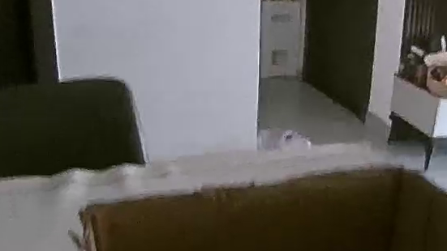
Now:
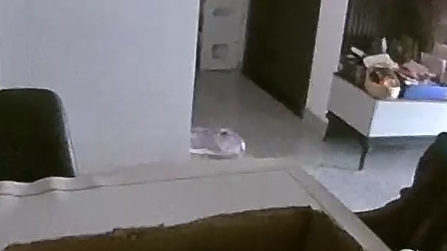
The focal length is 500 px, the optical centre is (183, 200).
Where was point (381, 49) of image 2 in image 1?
[441, 48]
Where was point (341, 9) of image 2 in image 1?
[399, 10]
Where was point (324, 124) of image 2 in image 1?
[387, 126]
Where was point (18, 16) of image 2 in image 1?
[78, 20]
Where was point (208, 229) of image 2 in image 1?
[300, 188]
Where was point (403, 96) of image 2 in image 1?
out of view
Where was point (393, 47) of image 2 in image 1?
out of view
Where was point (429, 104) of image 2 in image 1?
out of view
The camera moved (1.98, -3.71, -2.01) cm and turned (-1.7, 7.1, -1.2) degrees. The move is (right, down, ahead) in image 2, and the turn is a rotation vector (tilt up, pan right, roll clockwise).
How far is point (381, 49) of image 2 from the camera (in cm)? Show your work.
Same point in image 1: (441, 48)
Lens distortion: too large to triangulate
Depth ≈ 243.3 cm
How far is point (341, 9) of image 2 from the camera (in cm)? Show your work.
Same point in image 1: (399, 10)
Lens distortion: too large to triangulate
Depth ≈ 245.4 cm
